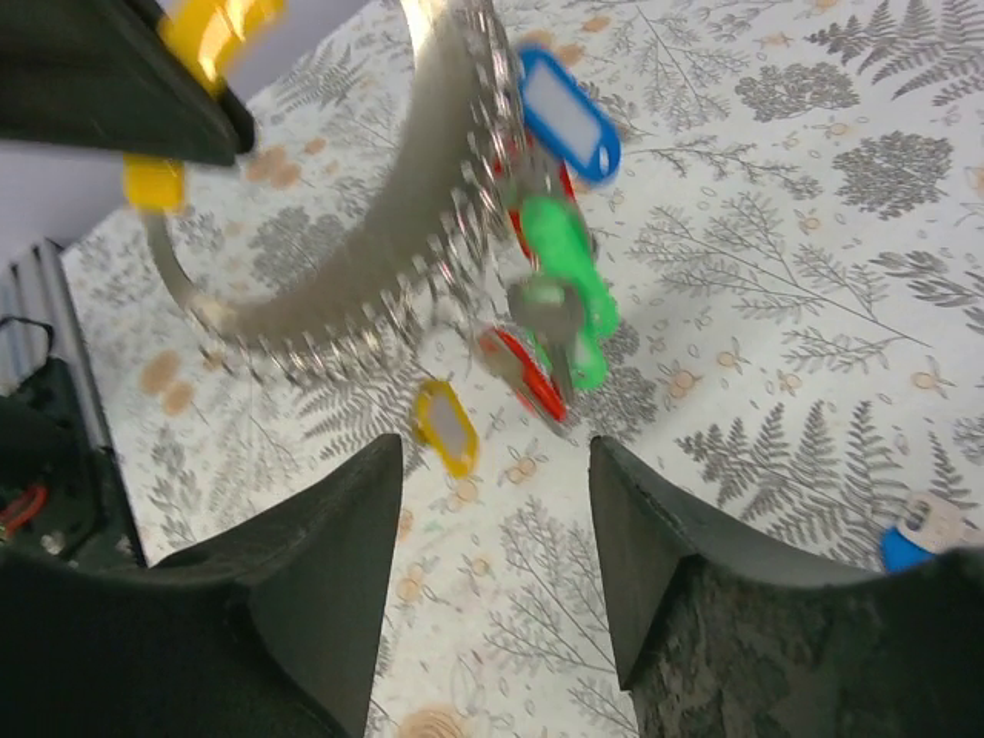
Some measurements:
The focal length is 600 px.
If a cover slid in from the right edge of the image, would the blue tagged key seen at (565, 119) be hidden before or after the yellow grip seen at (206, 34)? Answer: before
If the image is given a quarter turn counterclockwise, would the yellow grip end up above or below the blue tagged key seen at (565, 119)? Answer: below
